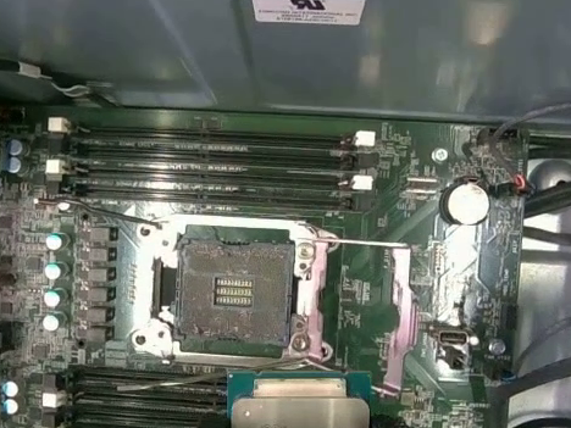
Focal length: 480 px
est. distance the socket at (x=232, y=293) to point (x=125, y=392): 77 mm
the socket at (x=232, y=293) camera distance: 244 mm
point (x=358, y=284) distance from lens: 247 mm
camera depth of point (x=344, y=387): 147 mm
est. distance point (x=344, y=387) to point (x=350, y=354): 101 mm
point (x=350, y=354) observed depth: 245 mm
point (x=475, y=334) depth: 235 mm
